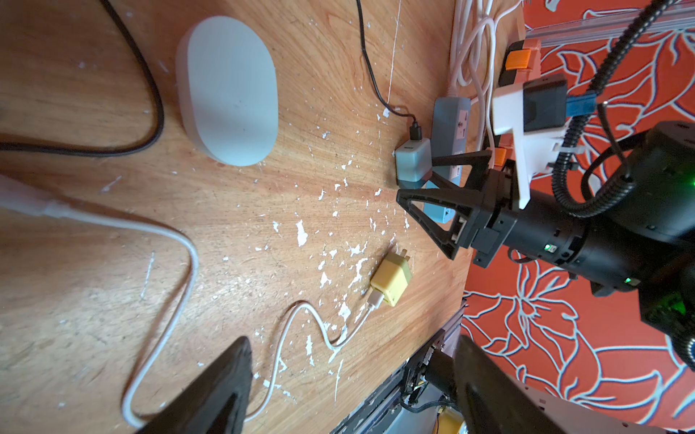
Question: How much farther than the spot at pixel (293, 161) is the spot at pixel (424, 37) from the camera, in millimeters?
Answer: 95

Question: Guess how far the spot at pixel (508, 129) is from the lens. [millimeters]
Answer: 196

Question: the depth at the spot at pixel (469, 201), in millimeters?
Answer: 214

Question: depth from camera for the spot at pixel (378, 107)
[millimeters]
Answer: 228

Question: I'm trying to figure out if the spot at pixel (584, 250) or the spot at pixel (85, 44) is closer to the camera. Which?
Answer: spot at pixel (85, 44)

